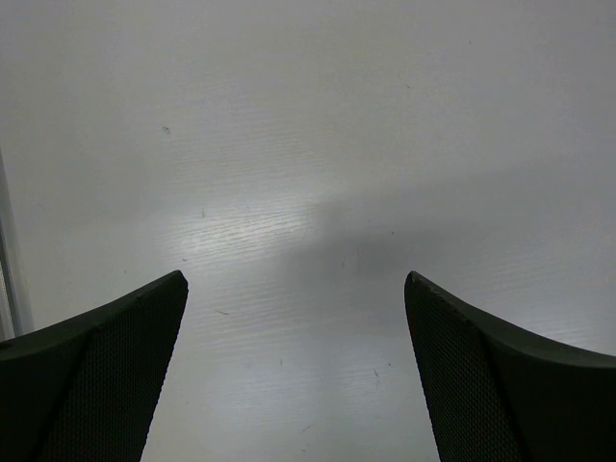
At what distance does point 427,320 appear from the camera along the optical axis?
0.384 ft

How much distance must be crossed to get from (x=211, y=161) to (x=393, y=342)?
0.743 ft

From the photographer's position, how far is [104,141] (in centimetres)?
33.9

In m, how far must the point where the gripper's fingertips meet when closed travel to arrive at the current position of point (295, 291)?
0.188

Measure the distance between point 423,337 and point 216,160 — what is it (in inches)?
10.40

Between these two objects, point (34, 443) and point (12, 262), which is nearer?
point (34, 443)

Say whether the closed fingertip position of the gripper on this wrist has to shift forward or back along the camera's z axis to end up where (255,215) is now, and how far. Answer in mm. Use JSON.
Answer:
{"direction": "forward", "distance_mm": 185}

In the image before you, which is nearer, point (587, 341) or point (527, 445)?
point (527, 445)

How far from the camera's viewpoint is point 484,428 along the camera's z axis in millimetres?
81

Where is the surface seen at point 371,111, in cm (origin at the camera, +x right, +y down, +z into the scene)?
(5.5, -10.8, 32.9)

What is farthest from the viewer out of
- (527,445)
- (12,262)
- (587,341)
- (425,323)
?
(12,262)

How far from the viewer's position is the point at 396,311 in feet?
1.085

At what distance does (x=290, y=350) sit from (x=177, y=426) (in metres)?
0.125

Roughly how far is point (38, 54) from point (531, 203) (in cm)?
46.0

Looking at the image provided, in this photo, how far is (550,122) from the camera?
0.322 meters

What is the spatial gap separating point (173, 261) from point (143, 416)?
0.241 meters

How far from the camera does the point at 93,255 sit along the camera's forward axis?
34.1cm

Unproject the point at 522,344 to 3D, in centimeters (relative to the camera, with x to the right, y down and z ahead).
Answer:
(4.5, 2.3, 7.8)

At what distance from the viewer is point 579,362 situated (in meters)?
0.062

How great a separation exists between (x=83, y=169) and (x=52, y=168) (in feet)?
0.096

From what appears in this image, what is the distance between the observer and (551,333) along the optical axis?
325mm

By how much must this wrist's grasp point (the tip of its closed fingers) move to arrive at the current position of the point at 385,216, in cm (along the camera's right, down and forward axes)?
(7.4, -3.3, 18.0)

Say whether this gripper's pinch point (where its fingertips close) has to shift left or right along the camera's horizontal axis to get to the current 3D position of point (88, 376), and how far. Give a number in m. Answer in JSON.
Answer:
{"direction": "left", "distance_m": 0.043}

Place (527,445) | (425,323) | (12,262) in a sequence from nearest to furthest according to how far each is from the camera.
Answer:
(527,445) → (425,323) → (12,262)

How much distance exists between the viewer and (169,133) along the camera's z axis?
337 millimetres

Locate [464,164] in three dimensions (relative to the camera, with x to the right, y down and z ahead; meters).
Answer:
(0.135, -0.061, 0.326)

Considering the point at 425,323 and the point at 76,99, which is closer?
the point at 425,323
